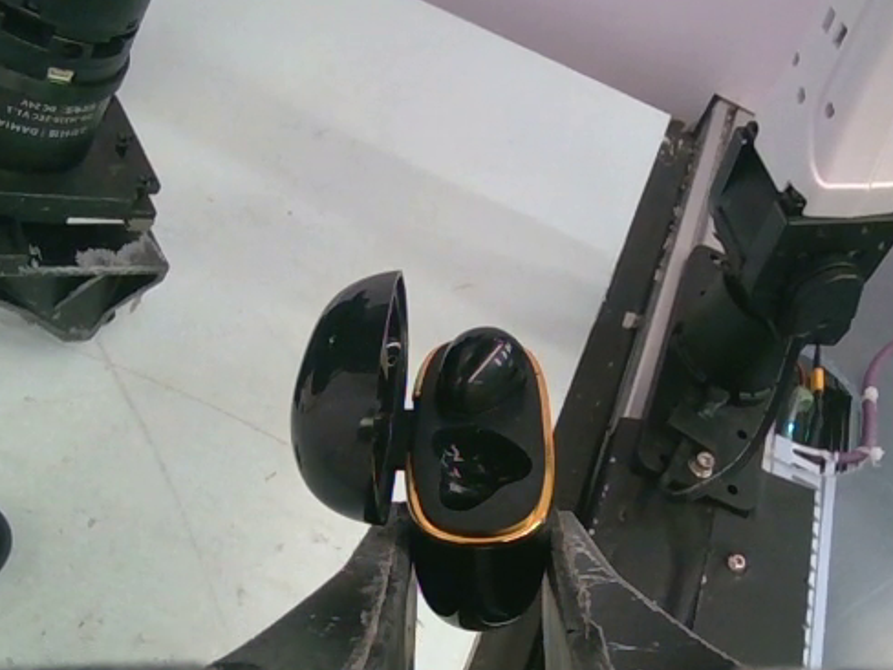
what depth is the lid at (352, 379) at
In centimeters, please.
Approximately 11.2 centimeters.
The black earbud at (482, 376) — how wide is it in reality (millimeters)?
Best guess: 14 millimeters.
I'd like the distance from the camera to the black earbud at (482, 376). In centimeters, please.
13.0 centimeters from the camera.
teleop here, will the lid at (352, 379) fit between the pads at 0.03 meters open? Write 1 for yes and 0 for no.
1
